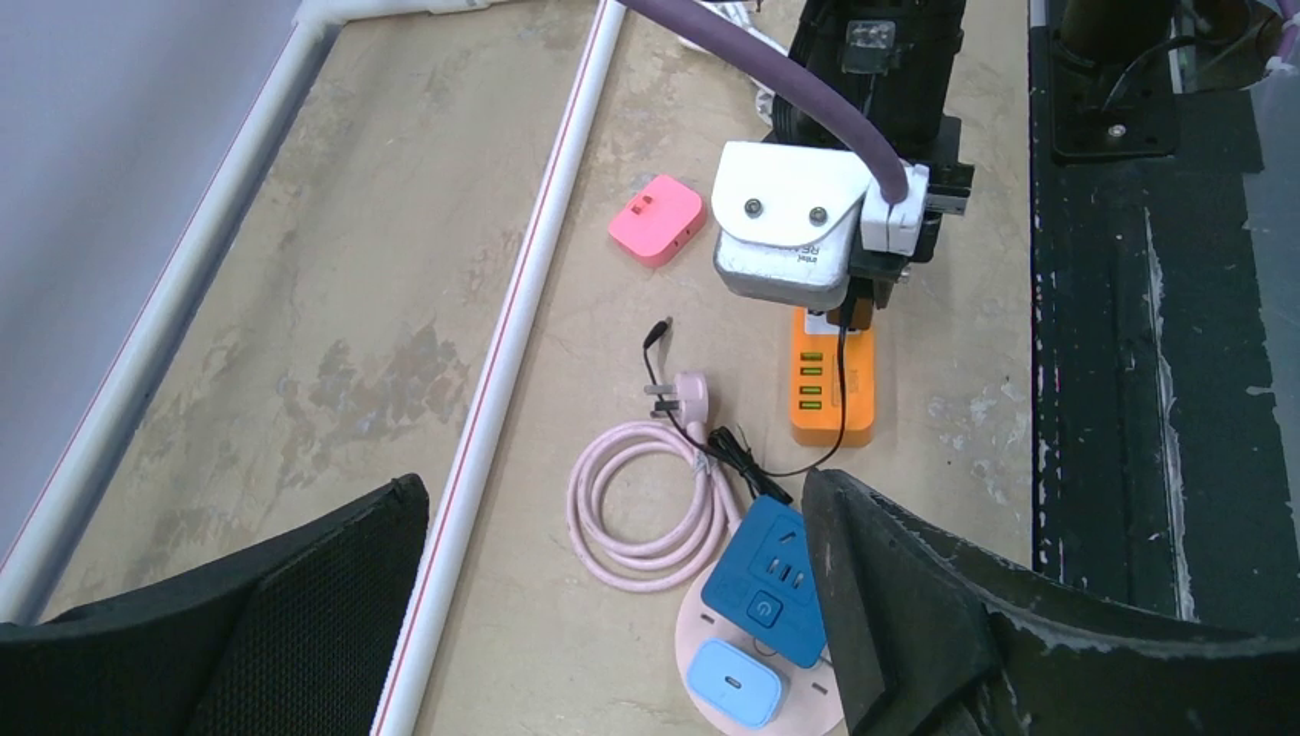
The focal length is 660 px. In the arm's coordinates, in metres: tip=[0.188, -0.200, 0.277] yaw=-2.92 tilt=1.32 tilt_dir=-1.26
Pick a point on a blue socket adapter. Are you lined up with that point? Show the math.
Blue socket adapter: at (765, 572)
Where the gripper would land if lowered vertically: (757, 592)
Error right in the picture ≈ 0.004 m
Error up in the picture ≈ 0.008 m
Picture right, in the arm's axes = (cos(yaw), sin(yaw)) = (cos(-2.92), sin(-2.92)) = (-0.976, -0.220)
Picture up, in the arm's axes = (-sin(yaw), cos(yaw)) = (0.220, -0.976)
Move = error right · picture right + error up · picture up = 0.004 · (-0.976, -0.220) + 0.008 · (0.220, -0.976) = (-0.002, -0.009) m
Target = tip + move = (0.188, -0.200) + (-0.002, -0.009) = (0.186, -0.209) m
Length of the move = √((-0.002)² + (-0.009)²) = 0.009 m
Lined up (within 0.02 m)? 0.009 < 0.02, so yes
